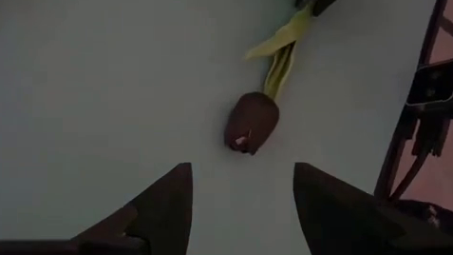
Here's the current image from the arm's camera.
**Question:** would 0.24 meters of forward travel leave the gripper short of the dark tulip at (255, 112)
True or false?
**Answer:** false

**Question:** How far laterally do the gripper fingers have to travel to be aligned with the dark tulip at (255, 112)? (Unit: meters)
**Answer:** 0.018 meters right

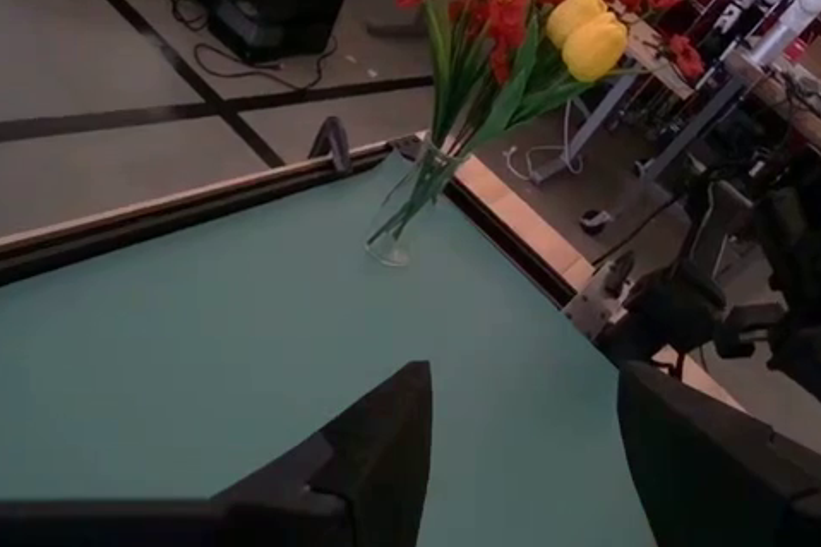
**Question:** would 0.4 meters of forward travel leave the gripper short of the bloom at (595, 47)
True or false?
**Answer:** false

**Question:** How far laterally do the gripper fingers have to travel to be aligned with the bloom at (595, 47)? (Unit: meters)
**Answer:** 0.068 meters right

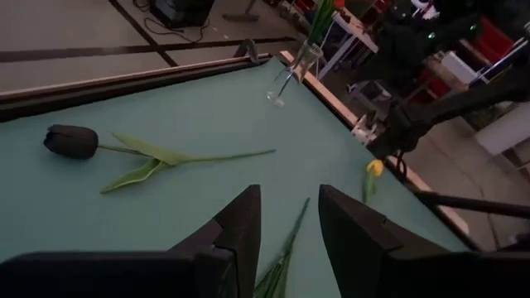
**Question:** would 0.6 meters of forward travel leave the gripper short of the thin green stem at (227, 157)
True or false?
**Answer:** false

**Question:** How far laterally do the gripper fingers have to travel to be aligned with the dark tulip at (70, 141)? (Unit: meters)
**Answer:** 0.212 meters left

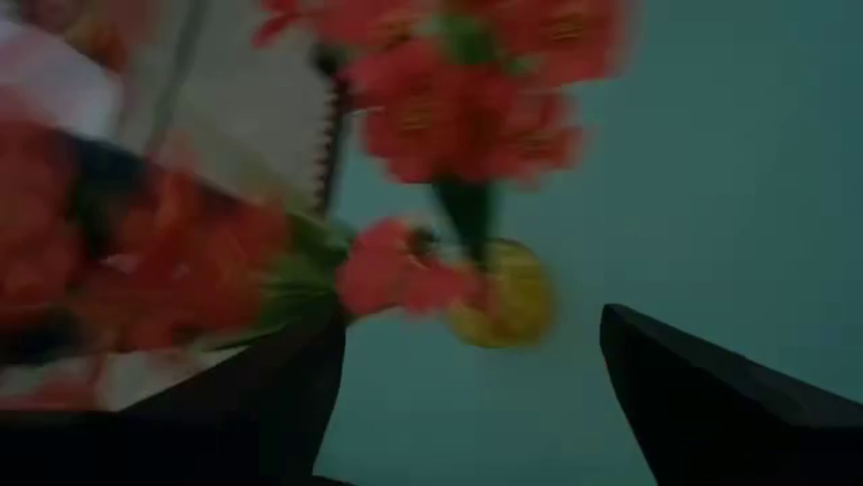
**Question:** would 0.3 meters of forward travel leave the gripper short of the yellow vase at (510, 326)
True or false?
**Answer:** false

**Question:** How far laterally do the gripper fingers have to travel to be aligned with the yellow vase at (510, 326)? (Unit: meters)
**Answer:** 0.036 meters right

